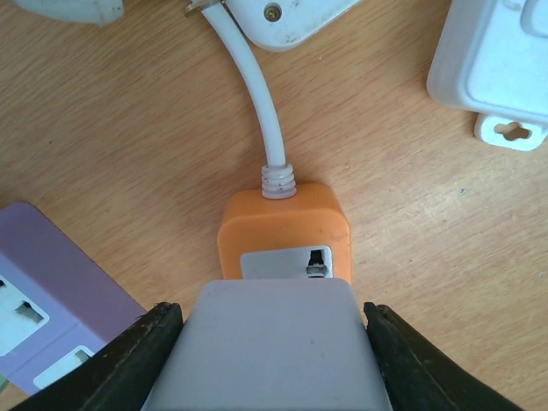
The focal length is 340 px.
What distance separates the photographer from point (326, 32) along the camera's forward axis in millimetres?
128

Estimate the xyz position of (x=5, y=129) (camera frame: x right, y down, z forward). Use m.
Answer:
(-0.113, -0.032, 0.141)

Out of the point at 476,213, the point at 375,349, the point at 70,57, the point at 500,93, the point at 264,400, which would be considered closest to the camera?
the point at 264,400

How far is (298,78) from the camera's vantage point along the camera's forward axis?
0.439 feet

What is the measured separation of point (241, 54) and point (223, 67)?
1.5 cm

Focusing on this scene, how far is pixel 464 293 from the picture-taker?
168 millimetres

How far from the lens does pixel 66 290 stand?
0.141 m

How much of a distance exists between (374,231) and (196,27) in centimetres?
11.3

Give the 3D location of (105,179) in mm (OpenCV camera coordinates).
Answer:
(-73, -11, 148)

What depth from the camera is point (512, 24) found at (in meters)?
0.100

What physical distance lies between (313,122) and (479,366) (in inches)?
6.20

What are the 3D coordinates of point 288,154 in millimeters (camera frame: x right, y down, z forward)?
(6, -22, 144)

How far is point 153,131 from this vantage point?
14.1 centimetres

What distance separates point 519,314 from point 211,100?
0.591ft

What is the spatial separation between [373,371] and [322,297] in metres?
0.028

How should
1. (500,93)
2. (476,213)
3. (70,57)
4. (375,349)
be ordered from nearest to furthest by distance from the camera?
(375,349)
(500,93)
(70,57)
(476,213)

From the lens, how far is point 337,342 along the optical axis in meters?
0.078

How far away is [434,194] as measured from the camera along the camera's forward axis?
0.150m

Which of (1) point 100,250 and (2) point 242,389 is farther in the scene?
(1) point 100,250

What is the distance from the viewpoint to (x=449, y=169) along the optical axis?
14.6 cm

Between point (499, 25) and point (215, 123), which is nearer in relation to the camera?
point (499, 25)

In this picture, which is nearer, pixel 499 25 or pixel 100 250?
pixel 499 25

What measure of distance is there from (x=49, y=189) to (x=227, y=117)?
3.40 inches
